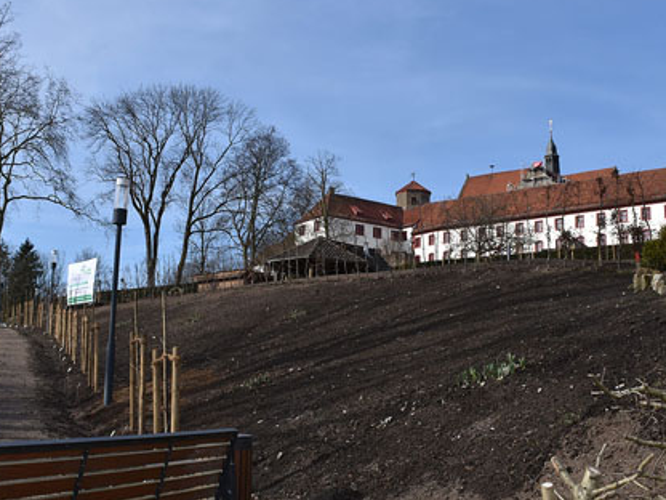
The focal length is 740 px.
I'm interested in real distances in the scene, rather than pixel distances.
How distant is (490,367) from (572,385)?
3.36ft

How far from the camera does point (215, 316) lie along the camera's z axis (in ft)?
62.8

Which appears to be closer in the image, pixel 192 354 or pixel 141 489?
pixel 141 489

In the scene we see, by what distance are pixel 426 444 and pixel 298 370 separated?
443cm

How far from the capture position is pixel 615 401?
556cm

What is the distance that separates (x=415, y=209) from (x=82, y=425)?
61292 mm

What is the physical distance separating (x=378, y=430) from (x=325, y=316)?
338 inches

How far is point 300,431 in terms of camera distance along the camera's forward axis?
7.50 m

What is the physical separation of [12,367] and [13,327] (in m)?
14.1

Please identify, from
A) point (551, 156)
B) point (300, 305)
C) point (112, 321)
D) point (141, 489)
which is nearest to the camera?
point (141, 489)

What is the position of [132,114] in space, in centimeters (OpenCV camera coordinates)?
(-1067, -717, 3952)

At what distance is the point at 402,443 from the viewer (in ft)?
20.8

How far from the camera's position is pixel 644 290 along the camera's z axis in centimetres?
1054

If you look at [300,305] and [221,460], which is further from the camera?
[300,305]

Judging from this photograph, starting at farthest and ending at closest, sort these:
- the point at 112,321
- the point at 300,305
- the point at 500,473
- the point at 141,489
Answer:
1. the point at 300,305
2. the point at 112,321
3. the point at 500,473
4. the point at 141,489

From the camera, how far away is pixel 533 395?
6.45m

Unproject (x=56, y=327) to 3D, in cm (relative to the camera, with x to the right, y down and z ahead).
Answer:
(-831, 234, 2223)

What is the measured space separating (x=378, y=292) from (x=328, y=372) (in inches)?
313

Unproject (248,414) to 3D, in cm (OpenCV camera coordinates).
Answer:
(-101, 196, 882)

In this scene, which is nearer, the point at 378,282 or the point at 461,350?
the point at 461,350

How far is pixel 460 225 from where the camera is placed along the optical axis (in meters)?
32.2

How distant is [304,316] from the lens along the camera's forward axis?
16.1 metres

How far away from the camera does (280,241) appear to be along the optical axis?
41.8 m
